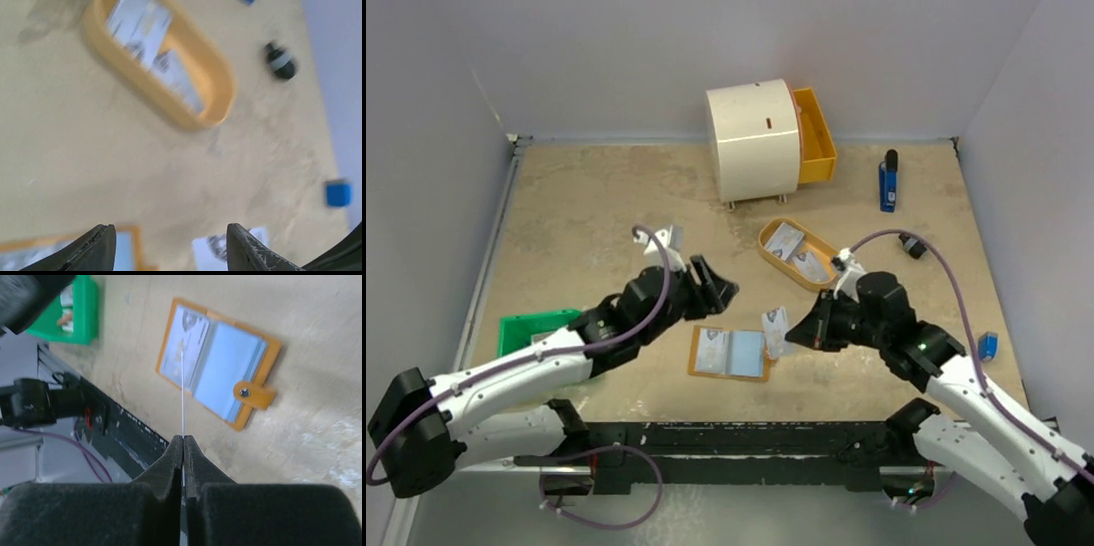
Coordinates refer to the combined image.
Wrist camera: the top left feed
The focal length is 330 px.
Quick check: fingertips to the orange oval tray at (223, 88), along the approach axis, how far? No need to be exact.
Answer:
About 0.29 metres.
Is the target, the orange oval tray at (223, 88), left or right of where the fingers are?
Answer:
Should be right.
